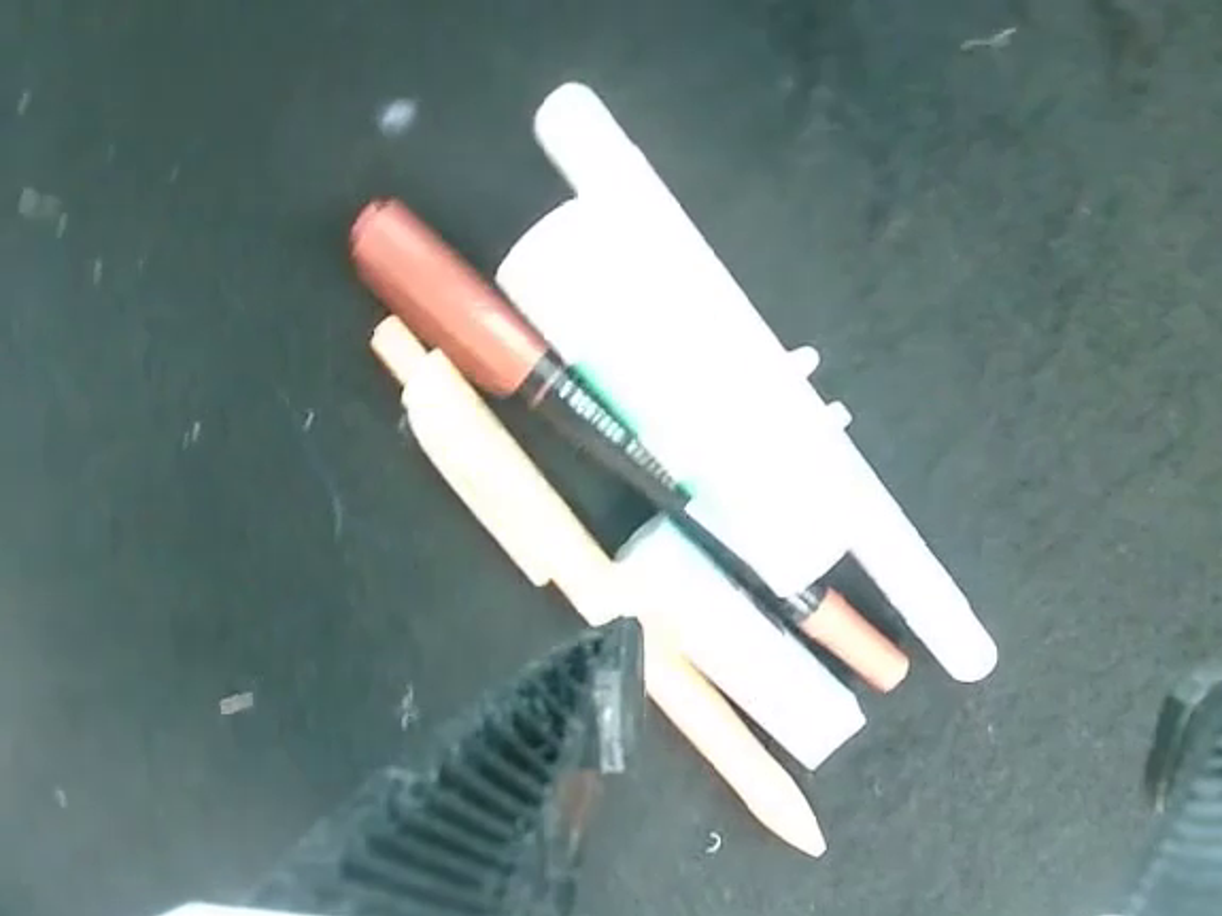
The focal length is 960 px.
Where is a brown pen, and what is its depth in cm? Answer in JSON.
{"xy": [413, 270], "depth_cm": 17.7}
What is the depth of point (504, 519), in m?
0.19
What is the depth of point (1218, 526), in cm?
20.5
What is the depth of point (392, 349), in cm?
18.5
